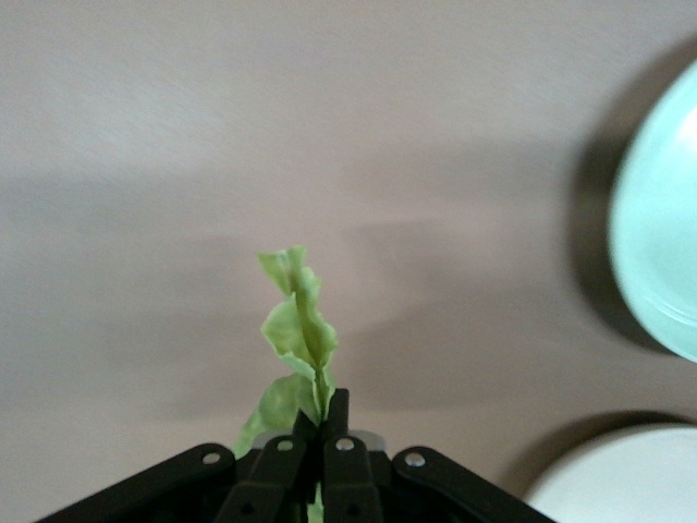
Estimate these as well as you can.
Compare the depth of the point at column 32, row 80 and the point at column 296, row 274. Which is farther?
The point at column 32, row 80.
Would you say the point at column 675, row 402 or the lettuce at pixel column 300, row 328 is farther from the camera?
The point at column 675, row 402.
